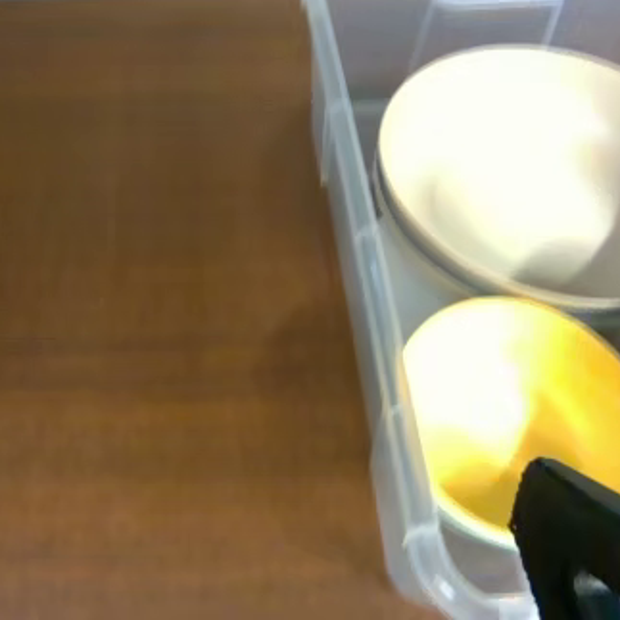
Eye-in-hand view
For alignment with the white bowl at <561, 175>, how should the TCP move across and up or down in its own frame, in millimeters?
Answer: right 231; down 53
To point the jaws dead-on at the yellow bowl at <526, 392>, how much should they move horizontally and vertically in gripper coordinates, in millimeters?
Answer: right 167; down 136
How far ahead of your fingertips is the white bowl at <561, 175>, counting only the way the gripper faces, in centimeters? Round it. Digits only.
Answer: 34
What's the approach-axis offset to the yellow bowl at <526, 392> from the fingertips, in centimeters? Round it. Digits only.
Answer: 21
